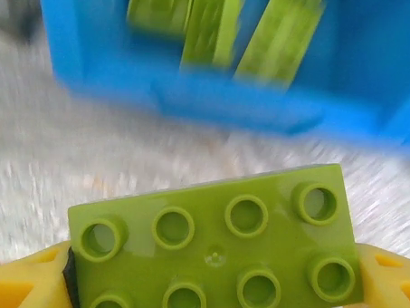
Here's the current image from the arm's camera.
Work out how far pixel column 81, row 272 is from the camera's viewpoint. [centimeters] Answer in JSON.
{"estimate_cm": 8.2}
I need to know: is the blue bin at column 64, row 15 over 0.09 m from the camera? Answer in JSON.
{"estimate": true}
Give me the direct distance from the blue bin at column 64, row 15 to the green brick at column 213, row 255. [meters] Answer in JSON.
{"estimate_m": 0.095}
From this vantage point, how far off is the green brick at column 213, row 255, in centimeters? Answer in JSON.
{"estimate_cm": 8.0}
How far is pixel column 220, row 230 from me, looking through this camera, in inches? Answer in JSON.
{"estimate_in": 3.2}
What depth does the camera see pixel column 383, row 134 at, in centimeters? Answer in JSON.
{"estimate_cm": 15.3}
